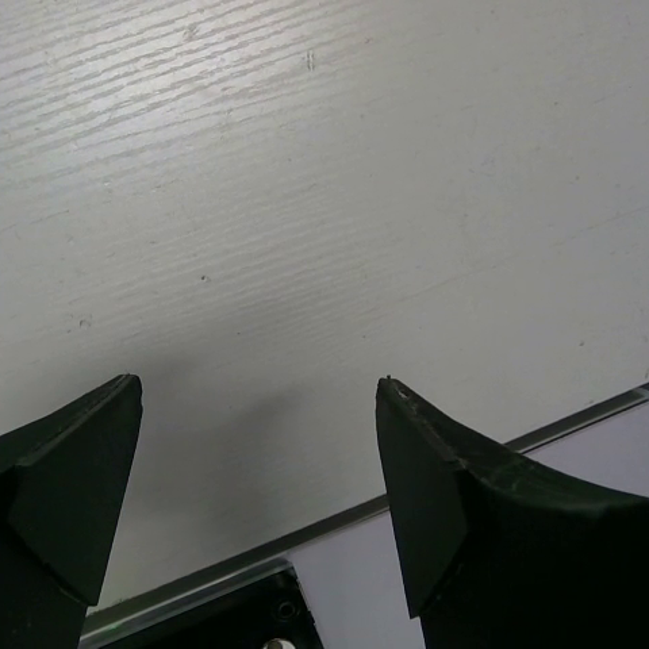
Would you say the metal edge strip seen at (x=110, y=625) is left or right of the gripper?
Answer: left
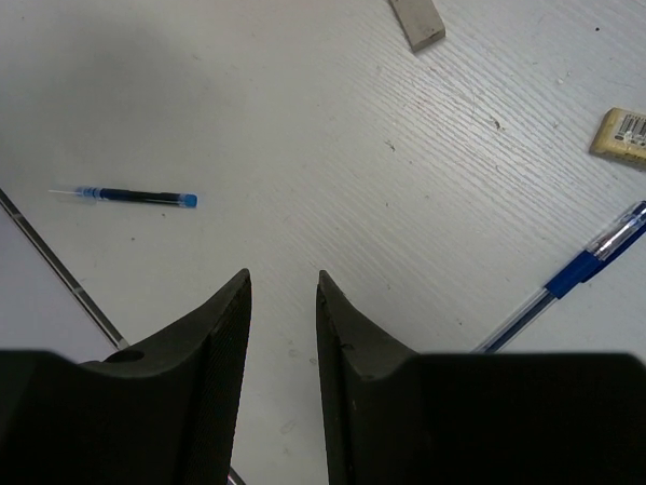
Would you say the barcode is left or right of the gripper?
Answer: right
